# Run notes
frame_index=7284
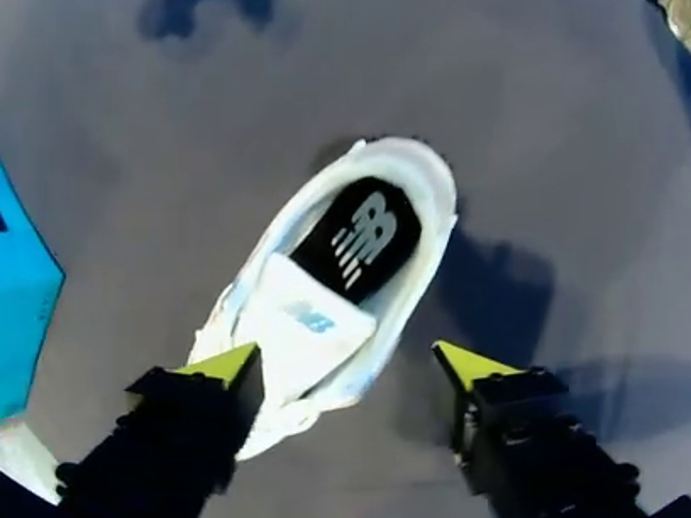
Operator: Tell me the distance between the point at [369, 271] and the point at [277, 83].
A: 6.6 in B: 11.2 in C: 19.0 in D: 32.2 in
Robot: A
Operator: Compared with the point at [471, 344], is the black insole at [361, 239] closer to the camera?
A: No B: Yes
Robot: B
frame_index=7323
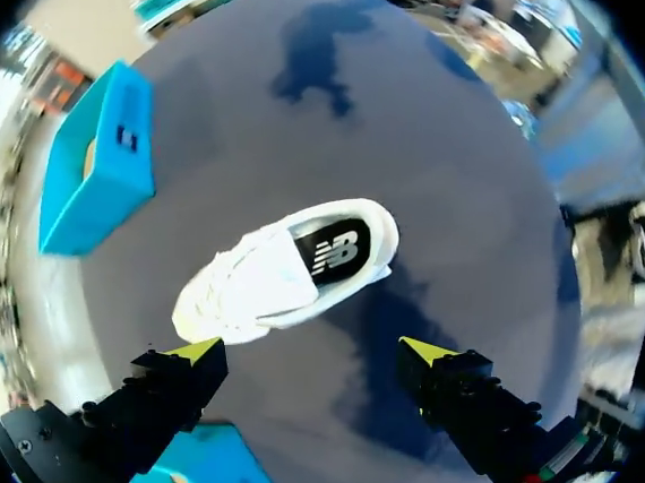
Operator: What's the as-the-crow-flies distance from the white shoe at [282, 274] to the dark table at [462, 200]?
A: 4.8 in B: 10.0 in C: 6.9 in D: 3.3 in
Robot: B
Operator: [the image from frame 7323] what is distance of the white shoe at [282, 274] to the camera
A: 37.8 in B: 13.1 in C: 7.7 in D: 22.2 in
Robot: C
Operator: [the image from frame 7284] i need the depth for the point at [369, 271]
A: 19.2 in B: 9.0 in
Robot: B
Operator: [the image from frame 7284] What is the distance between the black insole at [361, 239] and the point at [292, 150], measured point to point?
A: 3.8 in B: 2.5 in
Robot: A
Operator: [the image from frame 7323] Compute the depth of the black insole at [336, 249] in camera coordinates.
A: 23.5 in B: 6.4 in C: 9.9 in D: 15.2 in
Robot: C
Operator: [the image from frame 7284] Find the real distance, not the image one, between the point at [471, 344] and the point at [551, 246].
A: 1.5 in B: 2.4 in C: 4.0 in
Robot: C
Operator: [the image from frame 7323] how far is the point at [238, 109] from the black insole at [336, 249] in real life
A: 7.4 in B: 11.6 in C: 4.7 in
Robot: B
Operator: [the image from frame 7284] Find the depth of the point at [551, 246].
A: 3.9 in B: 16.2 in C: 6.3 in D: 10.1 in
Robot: D
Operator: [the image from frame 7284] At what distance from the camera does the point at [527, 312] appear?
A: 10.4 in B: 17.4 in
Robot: A
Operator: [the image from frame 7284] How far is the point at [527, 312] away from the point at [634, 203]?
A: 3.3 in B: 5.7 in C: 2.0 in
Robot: B
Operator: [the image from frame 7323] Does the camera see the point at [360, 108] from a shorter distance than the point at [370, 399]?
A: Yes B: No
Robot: B
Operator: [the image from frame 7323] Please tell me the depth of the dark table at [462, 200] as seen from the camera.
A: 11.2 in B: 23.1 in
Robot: A
